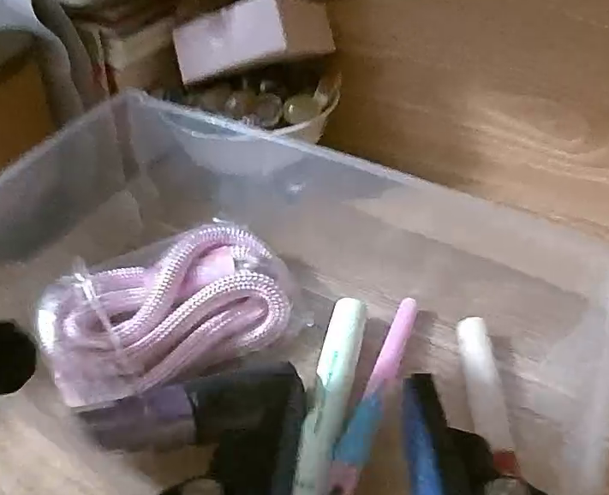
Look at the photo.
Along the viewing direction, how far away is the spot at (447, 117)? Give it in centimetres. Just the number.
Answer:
32.5
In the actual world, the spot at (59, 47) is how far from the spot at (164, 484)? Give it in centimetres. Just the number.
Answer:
22.9
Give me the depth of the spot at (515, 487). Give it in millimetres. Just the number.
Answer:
75
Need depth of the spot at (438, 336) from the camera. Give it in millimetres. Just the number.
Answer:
244
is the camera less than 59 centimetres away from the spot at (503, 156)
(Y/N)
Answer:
Y
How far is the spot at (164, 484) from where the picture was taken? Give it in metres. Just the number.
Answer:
0.194
